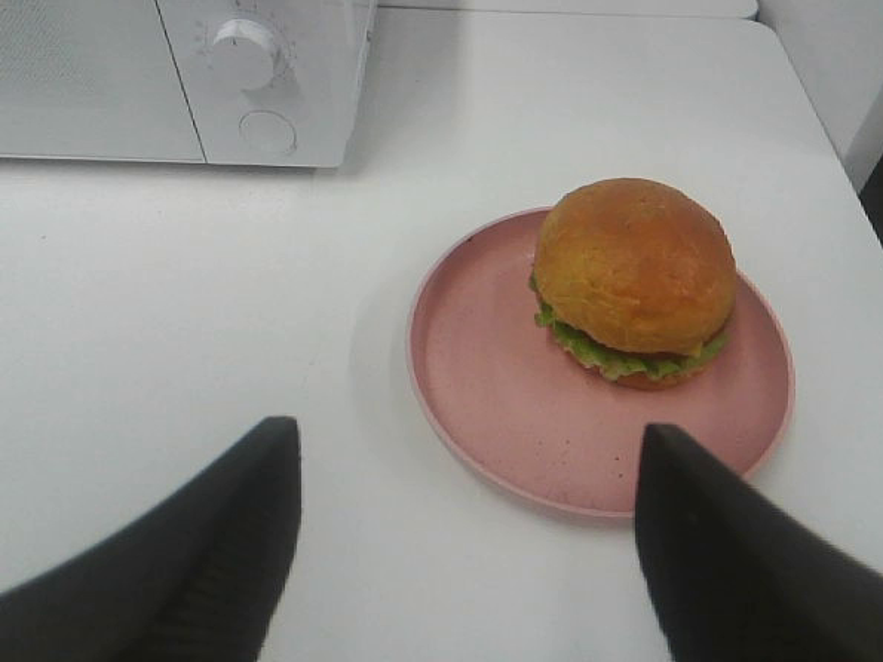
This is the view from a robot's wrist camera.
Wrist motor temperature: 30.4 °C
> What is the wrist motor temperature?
The wrist motor temperature is 30.4 °C.
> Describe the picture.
A burger with lettuce sits on a round pink plate on a white table, with a silver appliance with a knob behind it and two dark gripper fingers in the foreground.
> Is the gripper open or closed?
The gripper is open, with its two fingers apart.
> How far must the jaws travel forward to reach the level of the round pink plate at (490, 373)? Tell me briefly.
Approximately 25.8 centimetres.
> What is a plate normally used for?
A plate is normally used for holding and serving food.
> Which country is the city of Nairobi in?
Nairobi is in Kenya.
